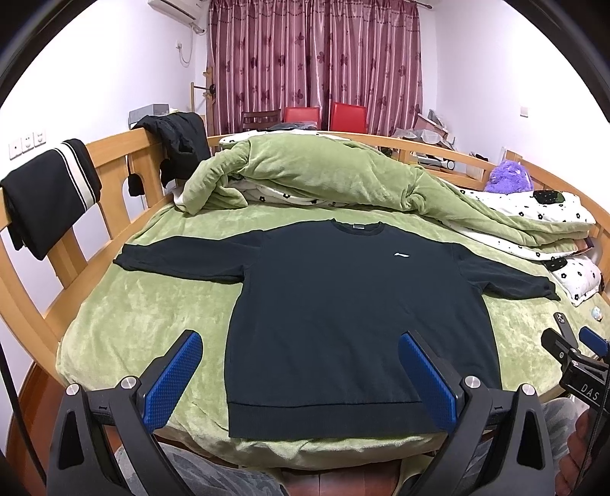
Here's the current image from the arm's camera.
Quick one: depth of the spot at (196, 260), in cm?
56.4 centimeters
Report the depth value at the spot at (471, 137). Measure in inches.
57.5 inches
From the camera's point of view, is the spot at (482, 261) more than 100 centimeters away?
Nope
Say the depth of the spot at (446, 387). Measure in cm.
6.8 centimeters
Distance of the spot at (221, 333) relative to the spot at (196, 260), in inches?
9.7 inches
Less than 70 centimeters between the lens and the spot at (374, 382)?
Yep
